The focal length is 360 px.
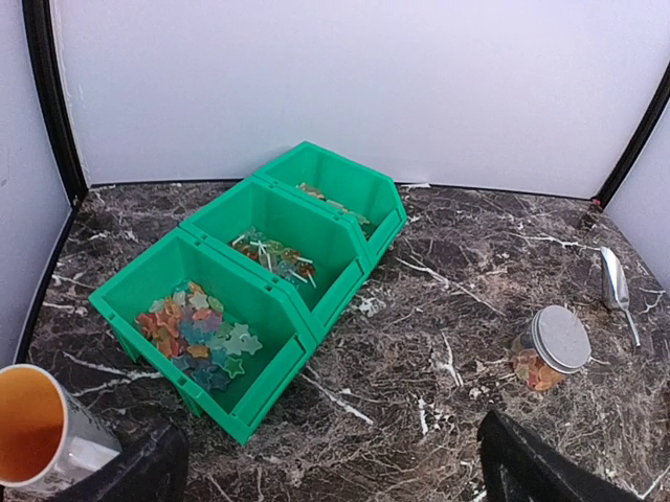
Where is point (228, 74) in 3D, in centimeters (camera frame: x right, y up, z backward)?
(-13.6, 24.8, -44.7)

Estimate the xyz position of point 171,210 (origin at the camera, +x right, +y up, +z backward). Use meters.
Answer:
(-0.222, 0.060, -0.480)

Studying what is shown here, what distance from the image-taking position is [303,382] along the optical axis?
1.110 feet

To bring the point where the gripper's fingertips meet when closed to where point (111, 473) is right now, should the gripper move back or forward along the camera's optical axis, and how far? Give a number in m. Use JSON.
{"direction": "back", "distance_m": 0.032}

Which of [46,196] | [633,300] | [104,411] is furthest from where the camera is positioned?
[633,300]

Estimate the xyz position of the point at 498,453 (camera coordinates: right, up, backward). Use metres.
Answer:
(0.046, -0.053, -0.077)

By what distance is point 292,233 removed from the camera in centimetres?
43.5

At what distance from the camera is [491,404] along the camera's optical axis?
343mm

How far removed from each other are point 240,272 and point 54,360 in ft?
0.767

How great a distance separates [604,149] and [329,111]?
2.226 ft

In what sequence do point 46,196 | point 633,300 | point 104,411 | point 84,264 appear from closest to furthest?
point 104,411 → point 84,264 → point 46,196 → point 633,300

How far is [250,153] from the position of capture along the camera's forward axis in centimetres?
54.6

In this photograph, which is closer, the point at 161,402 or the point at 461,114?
the point at 161,402

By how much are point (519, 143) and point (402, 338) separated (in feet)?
1.592

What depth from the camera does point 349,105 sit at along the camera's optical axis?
515mm

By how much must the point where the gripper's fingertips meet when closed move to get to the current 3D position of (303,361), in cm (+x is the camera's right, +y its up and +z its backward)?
(-2.4, -4.5, -22.6)

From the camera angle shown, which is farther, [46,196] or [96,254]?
[46,196]

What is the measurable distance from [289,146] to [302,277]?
23.7cm

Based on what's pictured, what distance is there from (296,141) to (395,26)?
23.3cm

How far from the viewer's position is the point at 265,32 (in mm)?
414

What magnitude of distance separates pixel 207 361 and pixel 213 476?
113mm

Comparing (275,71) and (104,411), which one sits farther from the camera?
(275,71)

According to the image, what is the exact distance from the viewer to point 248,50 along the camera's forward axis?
428mm

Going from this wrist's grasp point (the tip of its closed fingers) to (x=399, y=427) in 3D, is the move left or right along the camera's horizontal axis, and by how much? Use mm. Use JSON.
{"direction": "right", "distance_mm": 68}

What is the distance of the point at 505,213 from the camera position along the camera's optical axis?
603 mm

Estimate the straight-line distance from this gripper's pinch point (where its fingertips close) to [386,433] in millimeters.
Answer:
254

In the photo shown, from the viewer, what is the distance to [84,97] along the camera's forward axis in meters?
0.413
